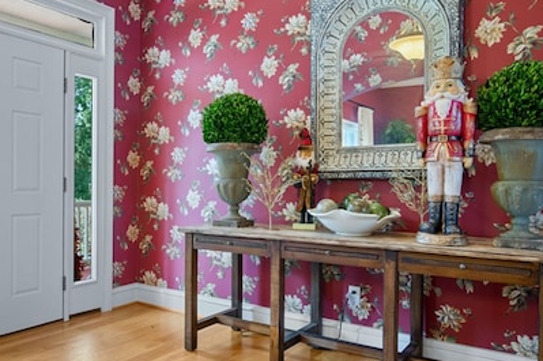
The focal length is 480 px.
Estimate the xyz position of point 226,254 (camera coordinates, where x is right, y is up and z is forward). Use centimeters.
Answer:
(-33, -53, 342)

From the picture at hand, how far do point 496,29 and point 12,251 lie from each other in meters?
3.14

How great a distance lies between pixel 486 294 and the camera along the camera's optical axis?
2.58 m

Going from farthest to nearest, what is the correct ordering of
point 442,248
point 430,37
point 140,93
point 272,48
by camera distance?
point 140,93, point 272,48, point 430,37, point 442,248

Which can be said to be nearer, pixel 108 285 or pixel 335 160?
pixel 335 160

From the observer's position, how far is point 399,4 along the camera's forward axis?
2.74 metres

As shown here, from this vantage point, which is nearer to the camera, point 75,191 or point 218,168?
point 218,168

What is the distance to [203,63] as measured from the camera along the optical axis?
3545 millimetres

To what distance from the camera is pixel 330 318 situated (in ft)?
9.87

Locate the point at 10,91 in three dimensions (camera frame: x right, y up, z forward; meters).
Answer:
(-1.69, 0.57, 3.00)

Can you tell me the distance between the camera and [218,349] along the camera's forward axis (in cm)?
288

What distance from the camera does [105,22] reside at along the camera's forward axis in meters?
3.61

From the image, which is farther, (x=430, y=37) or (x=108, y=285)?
(x=108, y=285)

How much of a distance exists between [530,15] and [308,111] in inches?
49.6

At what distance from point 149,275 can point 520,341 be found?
2.62m

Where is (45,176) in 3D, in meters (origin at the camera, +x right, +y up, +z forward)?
(-1.57, 0.03, 3.23)

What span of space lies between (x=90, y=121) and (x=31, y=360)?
1742mm

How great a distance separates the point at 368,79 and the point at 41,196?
7.50ft

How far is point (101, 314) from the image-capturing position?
11.7ft

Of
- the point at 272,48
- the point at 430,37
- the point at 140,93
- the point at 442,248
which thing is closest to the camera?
the point at 442,248

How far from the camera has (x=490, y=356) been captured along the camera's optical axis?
8.40 feet

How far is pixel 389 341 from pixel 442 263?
1.44 ft

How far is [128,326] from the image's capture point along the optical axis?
3.29 m
